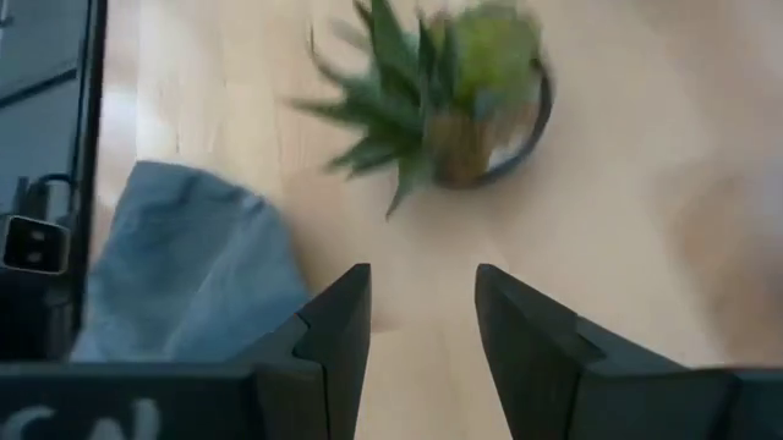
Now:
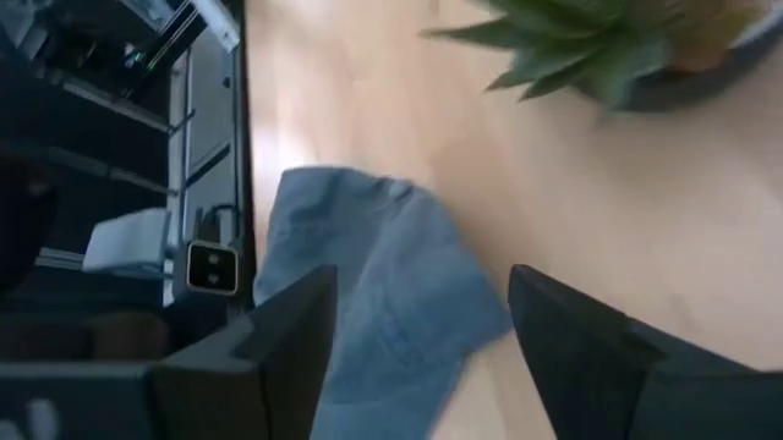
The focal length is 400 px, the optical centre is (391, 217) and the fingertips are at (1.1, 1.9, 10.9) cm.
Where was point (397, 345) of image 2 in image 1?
[224, 343]
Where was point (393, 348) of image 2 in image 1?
[220, 345]
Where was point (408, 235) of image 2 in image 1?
[250, 248]
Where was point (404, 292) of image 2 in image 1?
[239, 299]
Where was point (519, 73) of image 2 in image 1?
[349, 154]
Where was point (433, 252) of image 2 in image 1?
[269, 268]
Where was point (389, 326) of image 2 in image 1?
[222, 327]
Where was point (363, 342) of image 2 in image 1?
[196, 339]
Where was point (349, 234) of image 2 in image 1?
[196, 235]
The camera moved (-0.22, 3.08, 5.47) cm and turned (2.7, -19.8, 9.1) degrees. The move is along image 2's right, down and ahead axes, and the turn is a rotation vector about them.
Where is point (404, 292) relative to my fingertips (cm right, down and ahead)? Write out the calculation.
Match in image 1: (239, 299)
Lens distortion: small
With the camera's turn undone = (239, 299) rotated by (-2.7, 19.8, -9.1) degrees = (398, 325)
Shift in y = 325 - 292 = 33 px
Pixels from centre = 325 - 217 = 108 px
Depth = (focal length * move down - pixels from centre * move ahead) / shift = (400 * 3.08 - 108 * 5.47) / 33 = (1232 - 590.76) / 33 = 641.24 / 33 = 19.4 cm
Right of the camera = (x - centre x) * depth / focal length = (404 - 391) * 19.4 / 400 = 0.6 cm
Down from the camera = (y - centre y) * depth / focal length = (292 - 217) * 19.4 / 400 = 3.6 cm
From the fingertips = (right, down, depth) - fingertips = (0.6, 3.6, 19.4) - (1.1, 1.9, 10.9) = (-0.5, 1.7, 8.5) cm
If I closed now, would that point be between the fingertips? no
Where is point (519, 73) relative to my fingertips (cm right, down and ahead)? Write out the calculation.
Match in image 1: (349, 154)
Lens distortion: small
With the camera's turn undone = (349, 154) rotated by (-2.7, 19.8, -9.1) degrees = (480, 169)
Shift in y = 169 - 73 = 96 px
Pixels from centre = 169 - 217 = -48 px
Depth = (focal length * move down - pixels from centre * move ahead) / shift = (400 * 3.08 - (-48) * 5.47) / 96 = (1232 - (-262.56)) / 96 = 1494.56 / 96 = 15.6 cm
Right of the camera = (x - centre x) * depth / focal length = (519 - 391) * 15.6 / 400 = 5.0 cm
Down from the camera = (y - centre y) * depth / focal length = (73 - 217) * 15.6 / 400 = -5.6 cm
From the fingertips = (right, down, depth) - fingertips = (5.0, -5.6, 15.6) - (1.1, 1.9, 10.9) = (3.9, -7.5, 4.7) cm
If I closed now, would that point be between the fingertips? no
